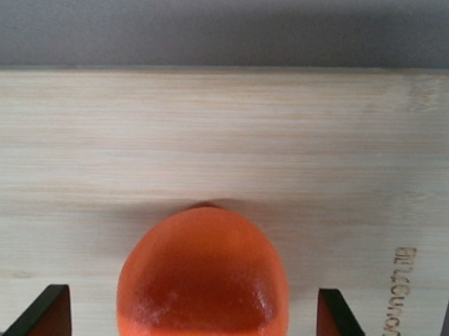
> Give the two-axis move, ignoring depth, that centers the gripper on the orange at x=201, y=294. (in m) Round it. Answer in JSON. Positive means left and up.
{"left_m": 0.00, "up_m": 0.01}
